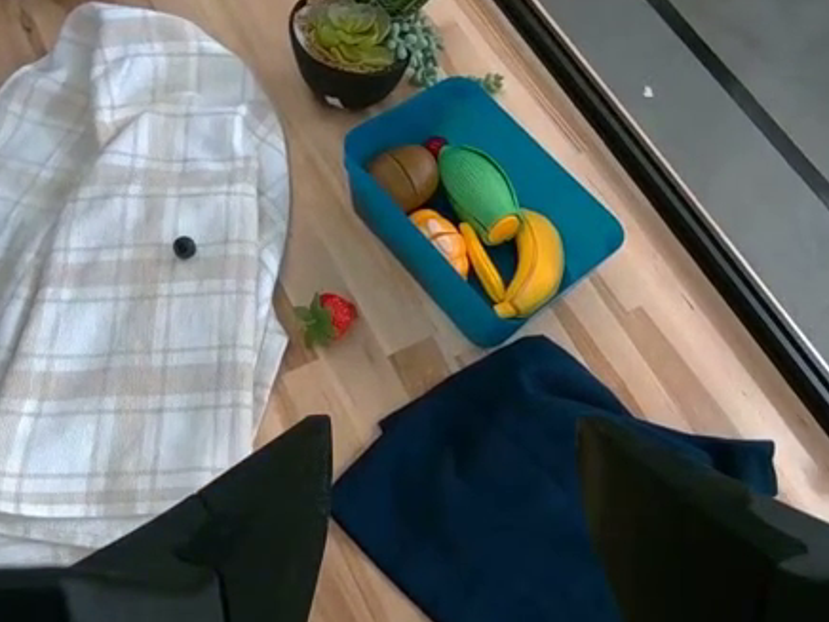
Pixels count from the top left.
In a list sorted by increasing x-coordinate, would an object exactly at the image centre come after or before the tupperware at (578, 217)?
before
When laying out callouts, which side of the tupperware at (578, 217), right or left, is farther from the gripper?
right
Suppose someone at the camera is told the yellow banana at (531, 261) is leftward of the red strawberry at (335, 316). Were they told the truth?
no
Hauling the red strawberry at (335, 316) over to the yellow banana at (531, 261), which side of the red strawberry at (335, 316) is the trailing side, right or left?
left
